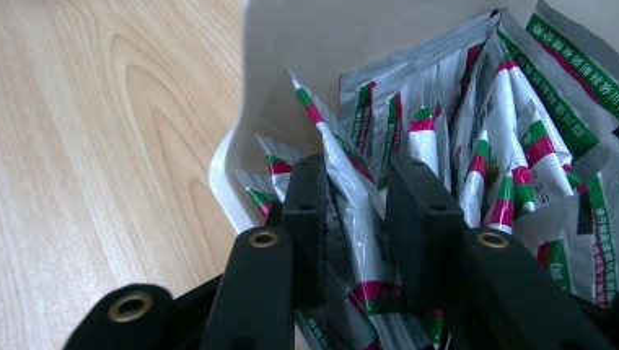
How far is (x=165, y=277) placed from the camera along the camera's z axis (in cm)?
15.3

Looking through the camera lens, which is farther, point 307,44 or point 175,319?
point 307,44

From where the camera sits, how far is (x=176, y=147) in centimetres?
18.6

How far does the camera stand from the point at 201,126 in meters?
0.19

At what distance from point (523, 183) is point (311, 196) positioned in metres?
0.07

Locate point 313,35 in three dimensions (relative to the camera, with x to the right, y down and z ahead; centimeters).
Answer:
(0.1, -4.1, 10.2)

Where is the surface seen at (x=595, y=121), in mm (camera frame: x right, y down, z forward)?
(102, -19, 121)

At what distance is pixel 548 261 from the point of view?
9.3 cm

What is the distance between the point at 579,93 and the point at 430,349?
0.11 meters

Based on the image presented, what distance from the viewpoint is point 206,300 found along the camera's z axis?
0.229 ft

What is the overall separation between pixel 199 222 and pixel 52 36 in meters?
0.16

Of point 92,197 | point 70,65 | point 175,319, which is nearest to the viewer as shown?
point 175,319

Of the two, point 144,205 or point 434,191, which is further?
point 144,205

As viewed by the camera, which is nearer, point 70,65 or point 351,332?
point 351,332

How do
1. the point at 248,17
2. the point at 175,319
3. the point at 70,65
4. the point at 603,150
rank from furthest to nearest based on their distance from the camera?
1. the point at 70,65
2. the point at 603,150
3. the point at 248,17
4. the point at 175,319

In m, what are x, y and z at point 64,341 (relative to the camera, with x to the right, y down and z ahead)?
(-0.093, 0.063, 0.138)

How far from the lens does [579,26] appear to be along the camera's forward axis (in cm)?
13.1

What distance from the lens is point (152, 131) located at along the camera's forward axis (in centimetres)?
18.9

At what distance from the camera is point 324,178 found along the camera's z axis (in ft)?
0.30

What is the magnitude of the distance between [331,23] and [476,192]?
67 mm

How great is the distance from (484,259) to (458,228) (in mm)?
10

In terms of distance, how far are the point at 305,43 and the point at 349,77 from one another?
26mm

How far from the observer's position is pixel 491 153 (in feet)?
0.40
